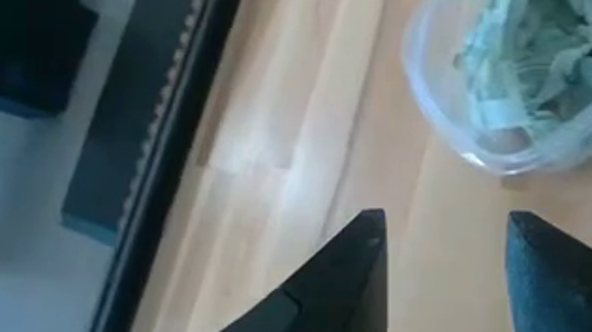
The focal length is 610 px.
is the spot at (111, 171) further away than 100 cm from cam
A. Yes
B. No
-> A.
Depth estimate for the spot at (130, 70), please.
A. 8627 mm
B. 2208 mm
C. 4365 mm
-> B.
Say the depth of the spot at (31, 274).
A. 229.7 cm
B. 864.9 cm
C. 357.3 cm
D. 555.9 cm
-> A.
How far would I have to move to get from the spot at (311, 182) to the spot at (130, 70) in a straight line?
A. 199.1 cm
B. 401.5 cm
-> A.
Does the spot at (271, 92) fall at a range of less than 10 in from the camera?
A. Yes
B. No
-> B.
